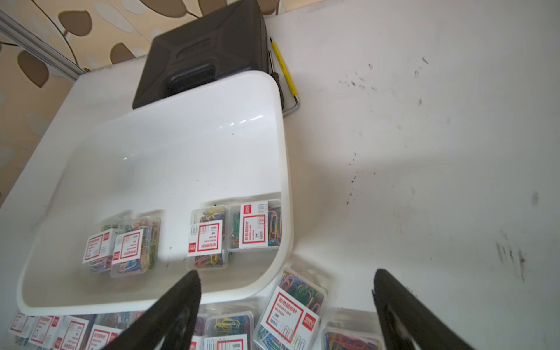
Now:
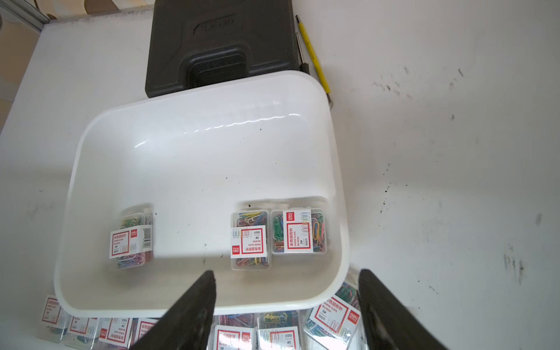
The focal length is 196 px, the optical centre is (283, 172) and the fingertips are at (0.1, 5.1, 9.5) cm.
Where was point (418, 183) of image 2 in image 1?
[387, 171]
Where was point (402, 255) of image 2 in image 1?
[373, 249]
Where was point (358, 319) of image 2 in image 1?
[314, 324]
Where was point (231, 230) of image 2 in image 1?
[190, 227]
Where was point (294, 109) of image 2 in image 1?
[261, 110]
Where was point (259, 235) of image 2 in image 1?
[215, 230]
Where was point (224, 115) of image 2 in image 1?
[198, 123]
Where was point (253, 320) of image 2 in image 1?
[202, 326]
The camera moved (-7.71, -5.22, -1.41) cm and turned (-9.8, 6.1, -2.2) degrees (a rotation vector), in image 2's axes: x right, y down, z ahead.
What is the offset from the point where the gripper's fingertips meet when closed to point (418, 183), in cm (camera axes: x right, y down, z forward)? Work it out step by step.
Match in image 1: (387, 171)
Lens distortion: small
Corrected for the turn = (387, 171) rotated by (9.8, -6.1, 2.2) degrees = (363, 141)
Shift in x = 363 - 418 = -55 px
Pixels from centre = 363 - 283 = 80 px
Depth = (focal length × move right - pixels from centre × move ahead) / shift = (196 × (-7.71) - 80 × (-1.41)) / (-55) = (-1511.16 - (-112.8)) / (-55) = -1398.36 / (-55) = 25.4 cm
Right of the camera = (x - centre x) × depth / focal length = (418 - 283) × 25.4 / 196 = 17.5 cm
Down from the camera = (y - centre y) × depth / focal length = (183 - 172) × 25.4 / 196 = 1.4 cm
From the fingertips = (right, down, depth) - fingertips = (17.5, 1.4, 25.4) - (0.1, 5.1, 9.5) = (17.4, -3.7, 15.9) cm
Between the fingers? no
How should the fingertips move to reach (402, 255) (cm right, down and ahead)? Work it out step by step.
Match in image 1: (373, 249)
Lens distortion: small
Corrected for the turn = (373, 249) rotated by (9.8, -6.1, 2.2) degrees = (343, 213)
Shift in x = 343 - 402 = -59 px
Pixels from centre = 343 - 283 = 60 px
Depth = (focal length × move right - pixels from centre × move ahead) / shift = (196 × (-7.71) - 60 × (-1.41)) / (-59) = (-1511.16 - (-84.6)) / (-59) = -1426.56 / (-59) = 24.2 cm
Right of the camera ≈ 14.7 cm
Down from the camera ≈ 9.6 cm
From the fingertips = (right, down, depth) - fingertips = (14.7, 9.6, 24.2) - (0.1, 5.1, 9.5) = (14.6, 4.5, 14.7) cm
Between the fingers? no
